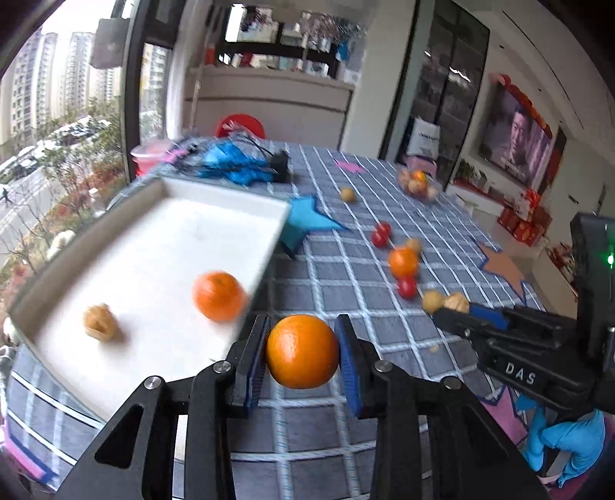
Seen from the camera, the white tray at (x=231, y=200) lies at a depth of 11.6 in.
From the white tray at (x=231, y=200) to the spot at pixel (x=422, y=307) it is 10.4 in.
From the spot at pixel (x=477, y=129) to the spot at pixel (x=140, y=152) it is 123.2 in.
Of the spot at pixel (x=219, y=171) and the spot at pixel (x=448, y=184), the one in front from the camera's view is the spot at pixel (x=219, y=171).
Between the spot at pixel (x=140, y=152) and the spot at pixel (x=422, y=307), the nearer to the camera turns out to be the spot at pixel (x=422, y=307).
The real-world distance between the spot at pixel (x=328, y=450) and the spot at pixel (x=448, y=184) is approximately 104.9 in.
